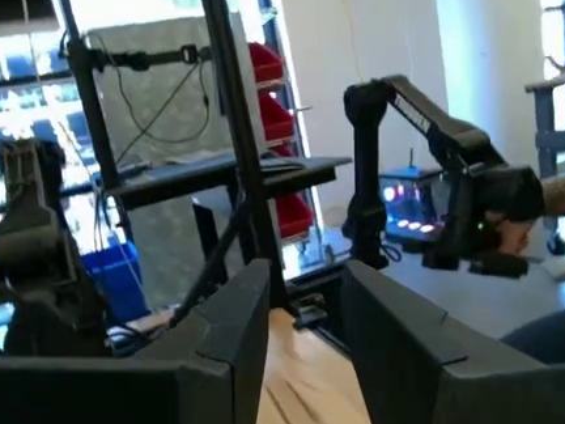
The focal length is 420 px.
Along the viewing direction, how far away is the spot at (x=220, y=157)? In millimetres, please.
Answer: About 1369 mm
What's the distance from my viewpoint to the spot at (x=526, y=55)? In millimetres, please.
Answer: About 3457 mm
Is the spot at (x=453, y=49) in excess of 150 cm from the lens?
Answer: Yep
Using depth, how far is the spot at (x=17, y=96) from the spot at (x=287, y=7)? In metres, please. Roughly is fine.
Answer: About 2.18 m
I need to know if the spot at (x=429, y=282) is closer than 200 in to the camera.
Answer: Yep
